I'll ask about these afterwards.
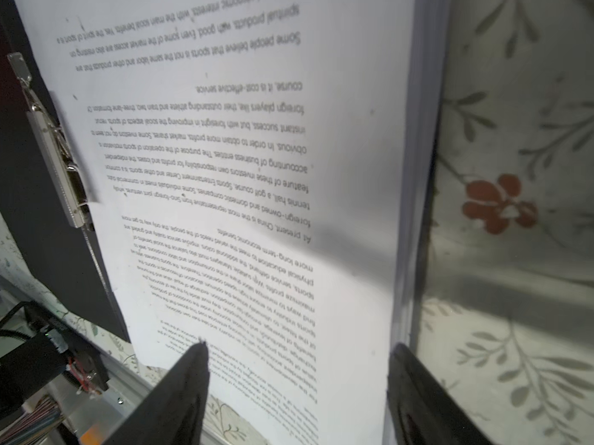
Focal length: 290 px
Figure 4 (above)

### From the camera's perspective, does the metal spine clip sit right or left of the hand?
left

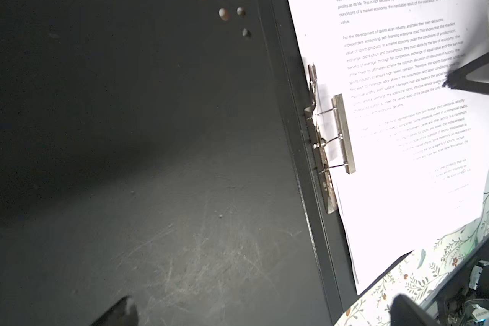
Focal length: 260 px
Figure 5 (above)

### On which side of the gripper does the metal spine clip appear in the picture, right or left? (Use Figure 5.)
right

